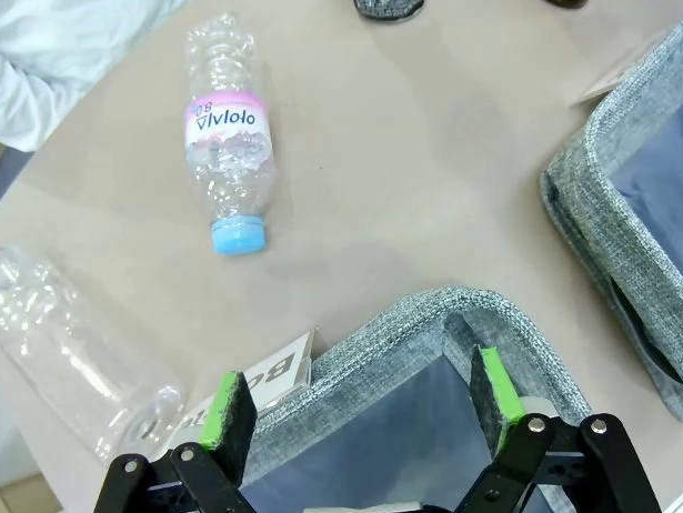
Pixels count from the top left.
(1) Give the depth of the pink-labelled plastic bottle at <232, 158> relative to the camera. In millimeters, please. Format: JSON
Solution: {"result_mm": 231}
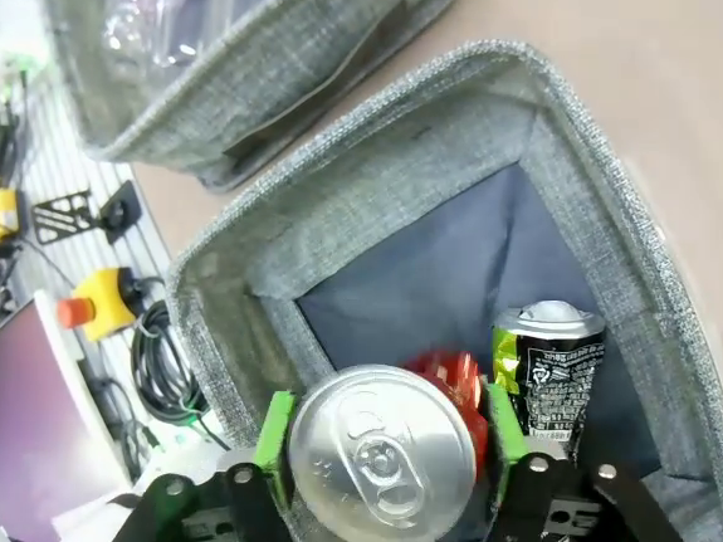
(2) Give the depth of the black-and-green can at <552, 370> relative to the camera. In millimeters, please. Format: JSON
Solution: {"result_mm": 185}
